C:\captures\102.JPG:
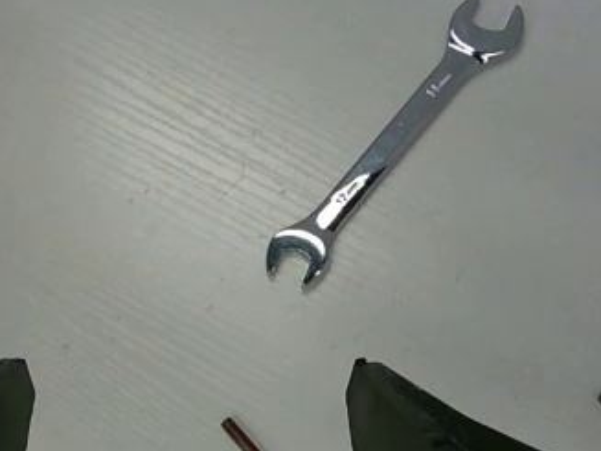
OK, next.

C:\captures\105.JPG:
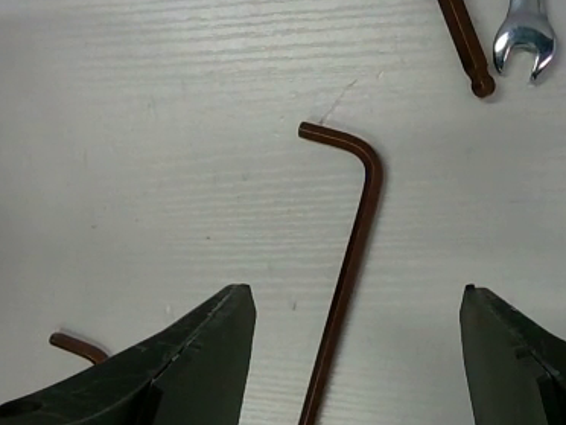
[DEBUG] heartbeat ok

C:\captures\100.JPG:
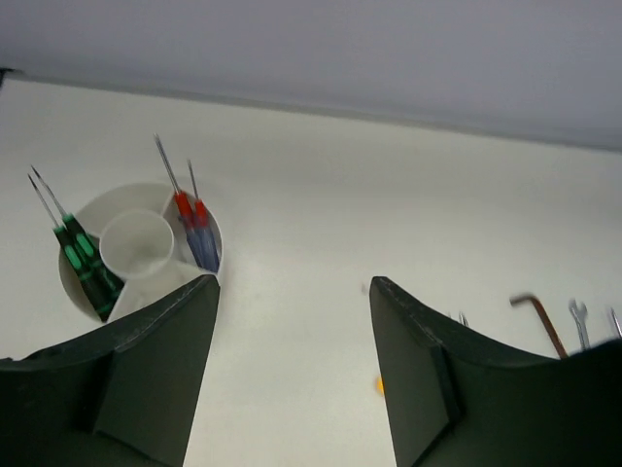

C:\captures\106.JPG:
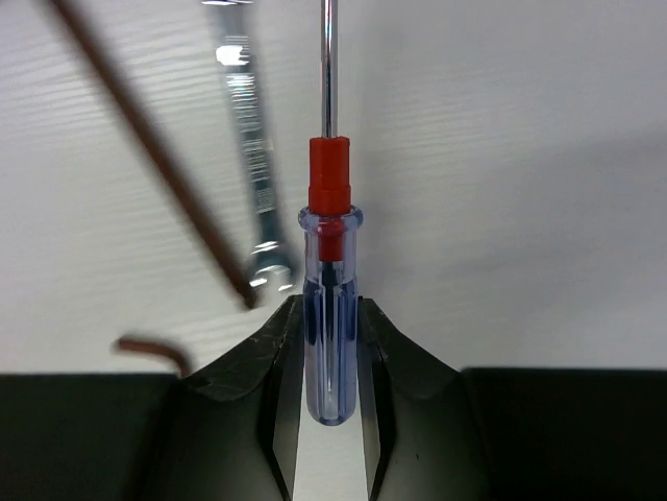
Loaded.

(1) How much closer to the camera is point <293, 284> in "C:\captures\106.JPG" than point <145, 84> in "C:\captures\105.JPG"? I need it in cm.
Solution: 6.5
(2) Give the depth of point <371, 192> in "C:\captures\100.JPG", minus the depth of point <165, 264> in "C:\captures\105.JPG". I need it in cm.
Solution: 28.1
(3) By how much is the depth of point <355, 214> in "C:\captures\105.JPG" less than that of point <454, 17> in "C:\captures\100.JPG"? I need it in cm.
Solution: 21.1
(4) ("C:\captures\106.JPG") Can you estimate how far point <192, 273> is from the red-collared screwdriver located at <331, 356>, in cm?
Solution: 7.6
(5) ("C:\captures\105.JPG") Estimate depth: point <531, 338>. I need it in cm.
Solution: 9.8
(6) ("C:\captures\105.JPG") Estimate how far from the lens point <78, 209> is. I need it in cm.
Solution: 25.6
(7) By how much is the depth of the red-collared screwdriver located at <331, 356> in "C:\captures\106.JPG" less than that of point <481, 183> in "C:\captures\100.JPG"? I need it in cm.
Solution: 42.4
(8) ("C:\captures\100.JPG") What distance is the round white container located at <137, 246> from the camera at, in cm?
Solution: 34.9
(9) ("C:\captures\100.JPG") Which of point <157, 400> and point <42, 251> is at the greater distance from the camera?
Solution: point <42, 251>
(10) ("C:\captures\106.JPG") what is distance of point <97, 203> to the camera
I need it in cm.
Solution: 17.1
